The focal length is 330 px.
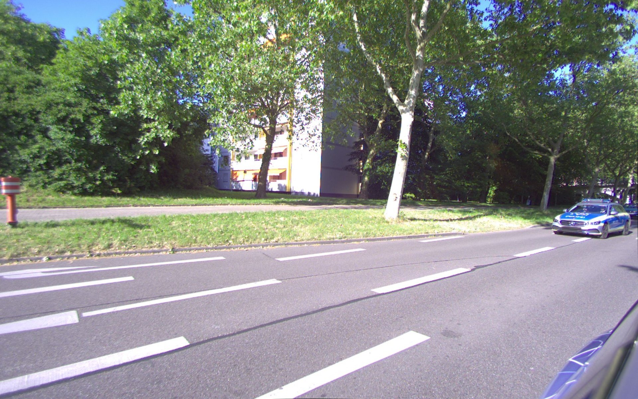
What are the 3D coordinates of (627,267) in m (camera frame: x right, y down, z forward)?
(7.19, 1.59, 7.57)

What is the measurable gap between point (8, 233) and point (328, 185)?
31695 mm

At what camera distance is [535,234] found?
47.0ft

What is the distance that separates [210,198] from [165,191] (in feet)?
7.69

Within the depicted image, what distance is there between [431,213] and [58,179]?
18.4 m

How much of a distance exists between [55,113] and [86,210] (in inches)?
225

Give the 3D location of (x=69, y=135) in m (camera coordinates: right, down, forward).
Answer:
(-10.48, -2.47, 14.11)

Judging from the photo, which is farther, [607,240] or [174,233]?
[607,240]

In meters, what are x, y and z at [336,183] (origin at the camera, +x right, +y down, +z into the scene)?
(2.53, -1.43, 39.08)

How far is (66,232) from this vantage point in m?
8.13

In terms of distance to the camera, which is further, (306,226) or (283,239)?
(306,226)

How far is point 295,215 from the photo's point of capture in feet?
43.5

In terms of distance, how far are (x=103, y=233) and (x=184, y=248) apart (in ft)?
7.25

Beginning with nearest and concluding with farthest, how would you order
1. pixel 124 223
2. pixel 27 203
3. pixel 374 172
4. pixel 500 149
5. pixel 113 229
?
1. pixel 113 229
2. pixel 124 223
3. pixel 27 203
4. pixel 374 172
5. pixel 500 149

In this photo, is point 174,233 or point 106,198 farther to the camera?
point 106,198

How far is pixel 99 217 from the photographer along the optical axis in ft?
32.7

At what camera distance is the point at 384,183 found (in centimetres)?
3152

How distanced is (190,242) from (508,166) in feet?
139

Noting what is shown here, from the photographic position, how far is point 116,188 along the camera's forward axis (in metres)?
15.3

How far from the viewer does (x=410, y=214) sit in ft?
55.4

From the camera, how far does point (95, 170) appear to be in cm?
1534

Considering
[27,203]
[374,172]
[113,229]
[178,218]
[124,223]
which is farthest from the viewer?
[374,172]

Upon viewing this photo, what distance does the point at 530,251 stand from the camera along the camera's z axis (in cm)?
955
